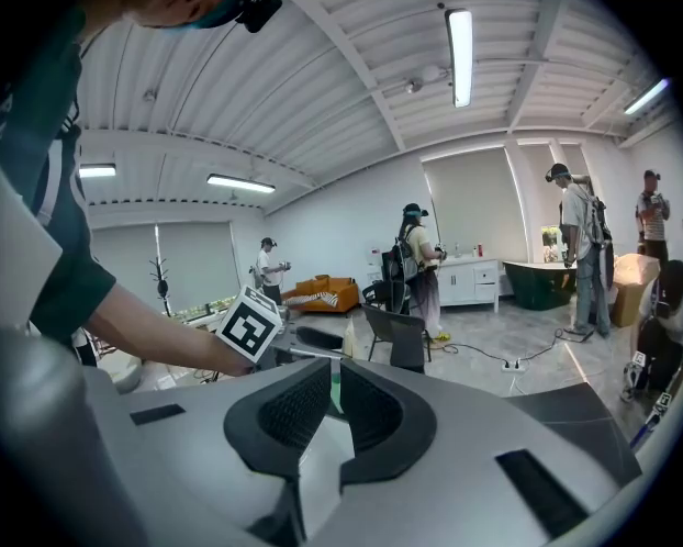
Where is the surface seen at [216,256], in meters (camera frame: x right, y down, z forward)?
(-2.827, -0.395, 3.236)

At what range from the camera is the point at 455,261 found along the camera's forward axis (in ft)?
6.65

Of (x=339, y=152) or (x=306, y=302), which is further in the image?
(x=306, y=302)

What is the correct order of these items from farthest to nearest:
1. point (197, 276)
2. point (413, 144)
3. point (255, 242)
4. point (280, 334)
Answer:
1. point (255, 242)
2. point (197, 276)
3. point (413, 144)
4. point (280, 334)

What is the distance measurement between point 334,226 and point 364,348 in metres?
2.38

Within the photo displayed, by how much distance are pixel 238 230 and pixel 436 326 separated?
4.36m

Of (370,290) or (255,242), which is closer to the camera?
(370,290)

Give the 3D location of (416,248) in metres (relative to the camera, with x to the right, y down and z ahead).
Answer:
(0.703, -0.232, 1.473)

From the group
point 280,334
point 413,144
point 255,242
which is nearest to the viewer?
point 280,334

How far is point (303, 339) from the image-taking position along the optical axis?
28.6 centimetres

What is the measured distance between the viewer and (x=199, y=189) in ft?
7.55

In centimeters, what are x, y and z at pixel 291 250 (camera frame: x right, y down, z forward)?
(-121.0, -54.7, 390.7)

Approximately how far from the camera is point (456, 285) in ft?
6.77

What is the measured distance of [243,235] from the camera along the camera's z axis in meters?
3.70

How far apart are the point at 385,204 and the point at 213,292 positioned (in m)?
4.02

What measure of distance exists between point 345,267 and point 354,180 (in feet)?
5.62

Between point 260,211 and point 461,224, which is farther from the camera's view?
point 260,211

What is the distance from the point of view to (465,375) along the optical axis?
105.8 cm

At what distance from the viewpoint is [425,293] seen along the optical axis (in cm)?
153.4

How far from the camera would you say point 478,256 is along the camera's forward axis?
2.15m

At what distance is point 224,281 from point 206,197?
1904mm

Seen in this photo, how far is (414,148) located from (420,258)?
2094 millimetres

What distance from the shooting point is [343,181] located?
10.048 ft
